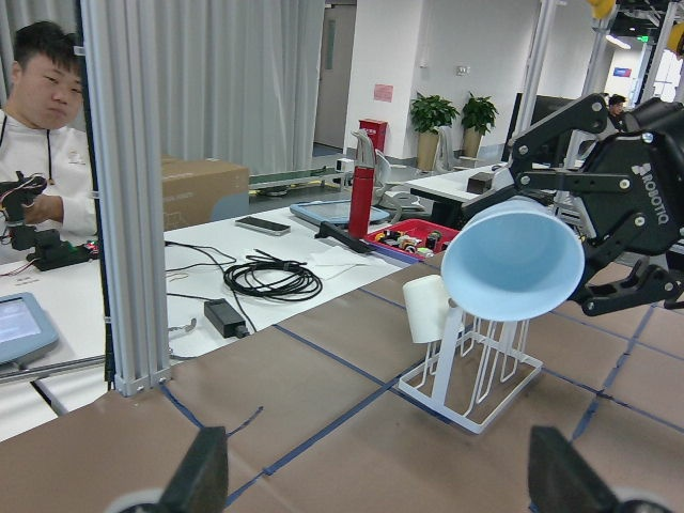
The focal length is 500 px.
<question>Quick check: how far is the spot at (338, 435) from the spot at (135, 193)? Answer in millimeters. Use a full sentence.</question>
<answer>The Euclidean distance from the spot at (338, 435) to the spot at (135, 193) measures 332 mm.</answer>
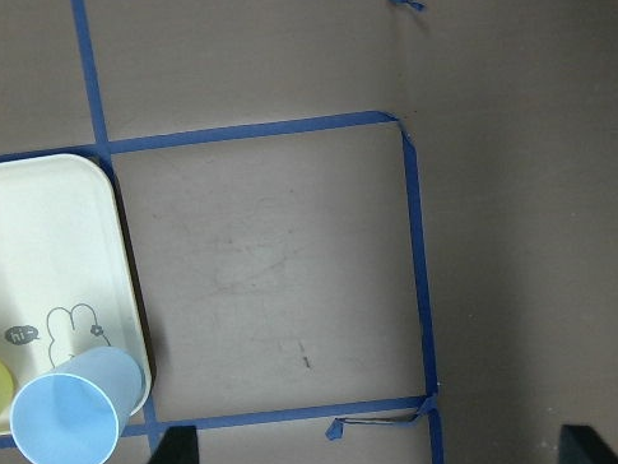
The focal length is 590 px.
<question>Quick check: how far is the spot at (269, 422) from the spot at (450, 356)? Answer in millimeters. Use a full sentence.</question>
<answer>The Euclidean distance from the spot at (269, 422) to the spot at (450, 356) measures 163 mm.</answer>
